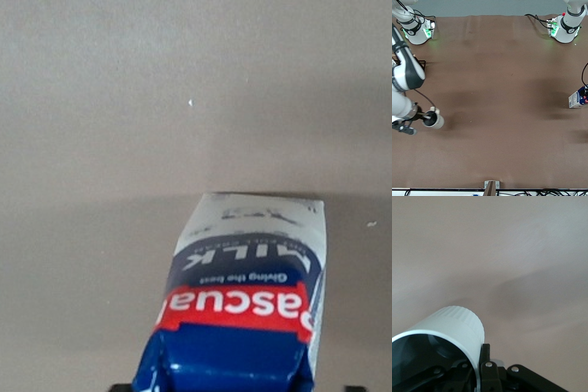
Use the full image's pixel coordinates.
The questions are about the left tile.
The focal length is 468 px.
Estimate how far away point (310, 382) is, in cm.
12.8
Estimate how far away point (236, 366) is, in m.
0.120
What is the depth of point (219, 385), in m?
0.120
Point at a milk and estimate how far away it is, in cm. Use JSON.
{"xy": [246, 275], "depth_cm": 14.6}
